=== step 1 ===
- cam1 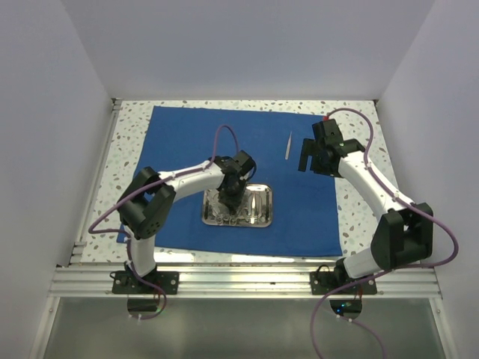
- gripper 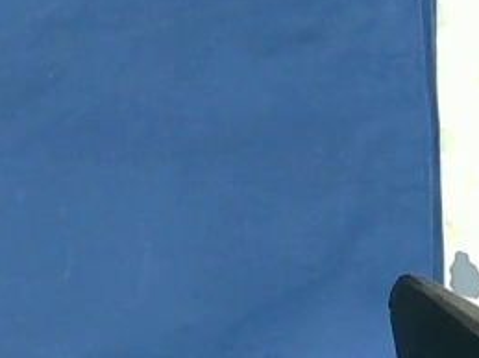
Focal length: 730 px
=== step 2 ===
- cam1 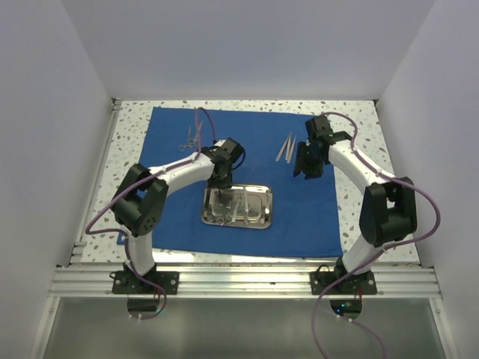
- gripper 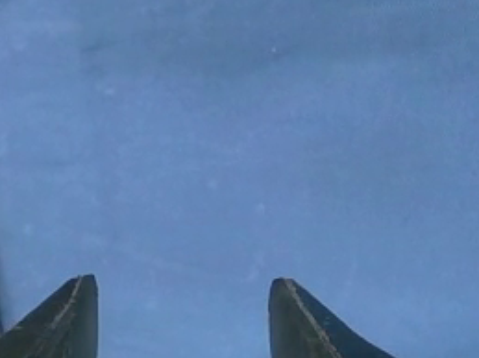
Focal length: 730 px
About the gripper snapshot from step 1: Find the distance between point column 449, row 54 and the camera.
Around 257 millimeters.
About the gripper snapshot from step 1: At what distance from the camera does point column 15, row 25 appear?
It's about 239 millimeters away.
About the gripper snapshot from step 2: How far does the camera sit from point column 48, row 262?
I'd estimate 240 millimeters.
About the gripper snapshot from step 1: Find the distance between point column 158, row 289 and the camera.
It's 268 millimeters away.
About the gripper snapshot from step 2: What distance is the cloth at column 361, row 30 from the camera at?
Roughly 192 millimeters.
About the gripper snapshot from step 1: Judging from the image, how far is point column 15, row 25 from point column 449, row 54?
Around 148 millimeters.
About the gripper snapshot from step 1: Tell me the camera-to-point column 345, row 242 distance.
About 269 millimeters.
